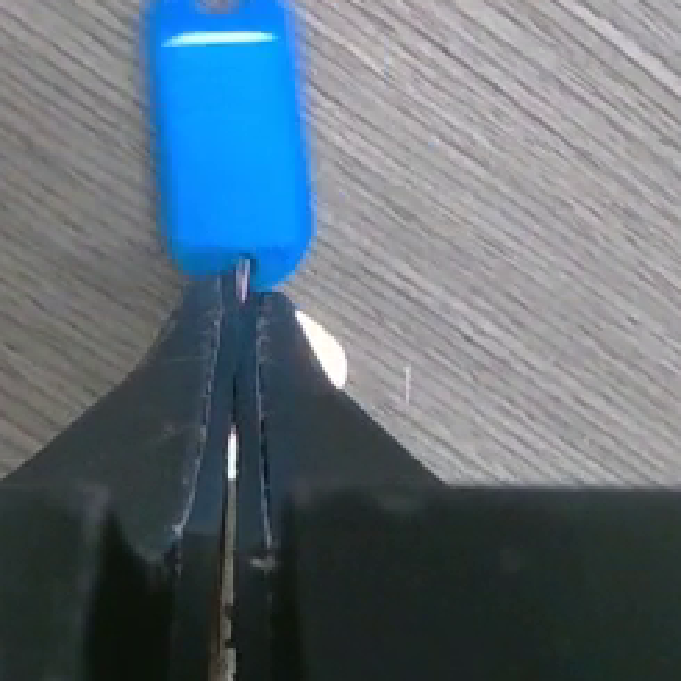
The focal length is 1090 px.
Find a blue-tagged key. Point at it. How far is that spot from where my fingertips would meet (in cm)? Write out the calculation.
Where the fingertips would meet: at (233, 322), depth ≈ 14.9 cm
Blue-tagged key: at (223, 31), depth ≈ 15.5 cm
Ahead = object depth − fingertip depth = 15.5 − 14.9 = 0.6 cm
Right of the fingertips ≈ -0.2 cm
Down from the fingertips ≈ -4.0 cm
Total distance = √(ahead² + right² + down²) = √(0.6² + (-0.2)² + (-4.0)²) = 4.0 cm
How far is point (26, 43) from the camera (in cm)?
15.1
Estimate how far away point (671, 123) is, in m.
0.182
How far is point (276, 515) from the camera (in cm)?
7.4
